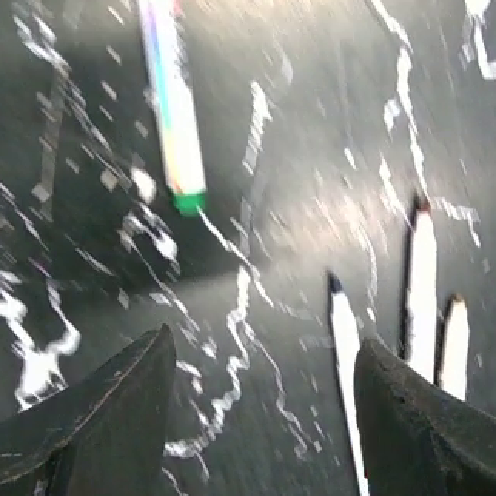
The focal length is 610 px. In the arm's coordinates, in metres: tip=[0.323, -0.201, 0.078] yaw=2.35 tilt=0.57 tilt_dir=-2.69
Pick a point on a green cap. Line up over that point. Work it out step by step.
Green cap: at (191, 205)
Spot straight below the gripper: (226, 262)
Gap right in the image: about -0.012 m
Gap up in the image: about 0.022 m
Image right, in the arm's axes = (cos(yaw), sin(yaw)) = (cos(2.35), sin(2.35)) = (-0.703, 0.711)
Image up, in the arm's axes = (-sin(yaw), cos(yaw)) = (-0.711, -0.703)
Move = gap right * image right + gap up * image up = -0.012 * (-0.703, 0.711) + 0.022 * (-0.711, -0.703) = (-0.007, -0.024) m
New position = tip + move = (0.323, -0.201) + (-0.007, -0.024) = (0.316, -0.225) m
Length of the move = sqrt((-0.007)^2 + (-0.024)^2) = 0.025 m
Lined up to begin with (within 0.02 m)? 0.025 >= 0.02, so no
